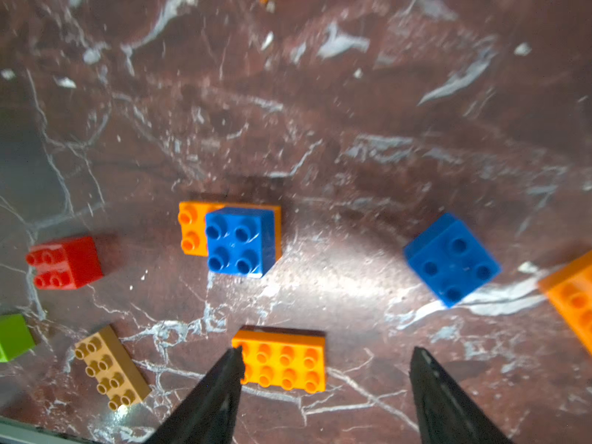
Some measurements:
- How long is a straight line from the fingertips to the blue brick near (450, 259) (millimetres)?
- 73 millimetres
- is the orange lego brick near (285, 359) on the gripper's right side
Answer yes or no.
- No
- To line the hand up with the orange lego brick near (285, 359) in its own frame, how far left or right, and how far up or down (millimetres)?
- 27 millimetres left / 64 millimetres down
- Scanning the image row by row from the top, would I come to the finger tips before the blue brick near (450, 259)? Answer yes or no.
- No
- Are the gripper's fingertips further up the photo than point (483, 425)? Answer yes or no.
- Yes
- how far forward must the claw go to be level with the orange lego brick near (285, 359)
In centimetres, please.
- 4.6 centimetres
